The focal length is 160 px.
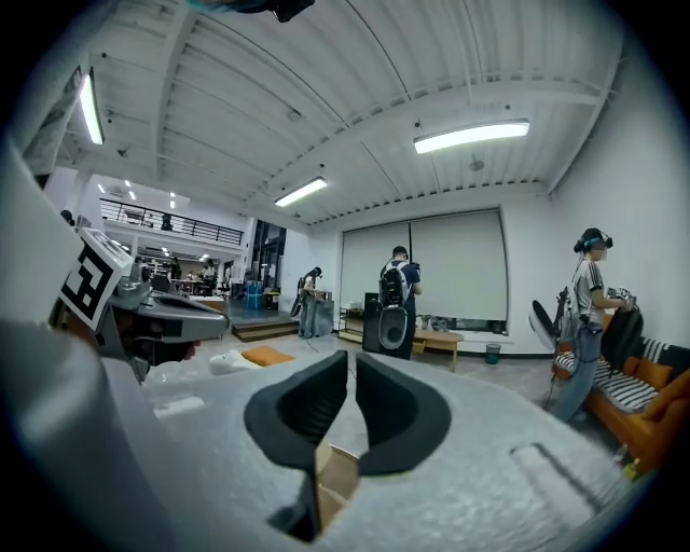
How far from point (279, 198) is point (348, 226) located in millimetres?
1909

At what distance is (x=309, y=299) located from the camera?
11.754 ft

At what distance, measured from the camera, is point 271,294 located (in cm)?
531.7

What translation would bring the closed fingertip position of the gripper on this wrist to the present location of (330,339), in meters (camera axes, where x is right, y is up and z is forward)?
(-0.407, -1.461, 3.374)

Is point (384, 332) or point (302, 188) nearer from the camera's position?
point (384, 332)

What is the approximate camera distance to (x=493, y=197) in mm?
2219

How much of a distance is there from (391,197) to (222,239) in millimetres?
8049

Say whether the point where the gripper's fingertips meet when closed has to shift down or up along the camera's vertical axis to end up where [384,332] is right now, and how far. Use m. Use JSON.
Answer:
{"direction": "down", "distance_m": 0.672}

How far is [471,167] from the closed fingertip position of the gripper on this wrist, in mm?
2506

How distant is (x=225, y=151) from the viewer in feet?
5.625

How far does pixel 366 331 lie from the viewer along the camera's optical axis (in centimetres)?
286.9

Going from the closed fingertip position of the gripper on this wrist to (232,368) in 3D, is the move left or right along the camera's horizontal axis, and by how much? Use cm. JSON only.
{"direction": "left", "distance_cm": 98.5}

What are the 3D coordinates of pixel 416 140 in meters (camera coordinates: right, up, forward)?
(0.690, 1.339, 1.311)

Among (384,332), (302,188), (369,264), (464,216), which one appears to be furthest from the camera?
(369,264)

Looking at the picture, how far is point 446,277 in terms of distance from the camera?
2851 millimetres

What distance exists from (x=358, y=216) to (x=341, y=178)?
1.398 meters

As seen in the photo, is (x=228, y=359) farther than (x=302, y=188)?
No

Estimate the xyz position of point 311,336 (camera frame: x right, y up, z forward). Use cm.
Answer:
(-86.8, -149.3, 352.0)

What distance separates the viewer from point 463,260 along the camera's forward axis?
8.854ft

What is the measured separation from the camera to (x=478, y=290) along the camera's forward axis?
2480 millimetres

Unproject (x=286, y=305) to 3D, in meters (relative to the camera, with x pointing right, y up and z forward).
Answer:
(-2.058, -1.107, 5.068)

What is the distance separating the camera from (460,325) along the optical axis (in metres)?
2.598

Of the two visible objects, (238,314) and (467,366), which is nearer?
(467,366)

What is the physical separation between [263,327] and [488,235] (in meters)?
5.078

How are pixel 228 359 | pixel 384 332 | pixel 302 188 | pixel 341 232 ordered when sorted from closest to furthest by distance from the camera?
1. pixel 228 359
2. pixel 384 332
3. pixel 302 188
4. pixel 341 232

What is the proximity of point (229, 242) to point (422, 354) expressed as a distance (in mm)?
9132

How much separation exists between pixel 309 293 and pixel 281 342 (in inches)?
47.26
